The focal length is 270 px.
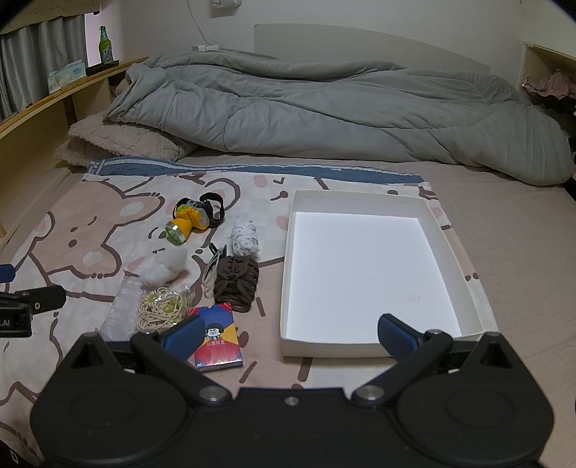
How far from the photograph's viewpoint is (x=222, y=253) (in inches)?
16.66

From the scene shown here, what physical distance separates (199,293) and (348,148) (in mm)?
574

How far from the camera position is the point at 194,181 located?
2.009 feet

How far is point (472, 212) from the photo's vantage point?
1.903 ft

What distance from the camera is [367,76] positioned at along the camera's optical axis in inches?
34.78

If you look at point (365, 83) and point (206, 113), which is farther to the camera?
point (365, 83)

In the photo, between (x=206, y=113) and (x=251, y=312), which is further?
(x=206, y=113)

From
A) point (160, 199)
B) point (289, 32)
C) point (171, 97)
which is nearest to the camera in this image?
point (160, 199)

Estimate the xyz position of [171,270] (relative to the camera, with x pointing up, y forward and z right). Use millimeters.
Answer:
(-33, 392, -193)

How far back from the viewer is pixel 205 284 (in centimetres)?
40.9

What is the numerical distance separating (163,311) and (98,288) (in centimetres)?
18.0

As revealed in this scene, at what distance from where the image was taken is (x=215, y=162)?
0.75m

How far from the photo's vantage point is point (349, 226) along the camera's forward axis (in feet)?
1.70

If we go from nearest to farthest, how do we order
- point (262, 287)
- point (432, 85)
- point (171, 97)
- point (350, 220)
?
point (262, 287) < point (350, 220) < point (171, 97) < point (432, 85)

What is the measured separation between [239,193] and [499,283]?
0.59 meters

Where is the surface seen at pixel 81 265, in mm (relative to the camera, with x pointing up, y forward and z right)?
(-31, 422, -434)

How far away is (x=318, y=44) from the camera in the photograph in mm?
947

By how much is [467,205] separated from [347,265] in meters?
0.43

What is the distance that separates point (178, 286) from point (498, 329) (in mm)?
549

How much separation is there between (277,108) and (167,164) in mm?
367

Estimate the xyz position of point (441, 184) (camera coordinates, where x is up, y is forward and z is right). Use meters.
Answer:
(0.187, 0.668, 0.419)

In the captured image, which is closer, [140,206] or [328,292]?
[328,292]

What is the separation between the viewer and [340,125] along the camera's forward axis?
0.72 m
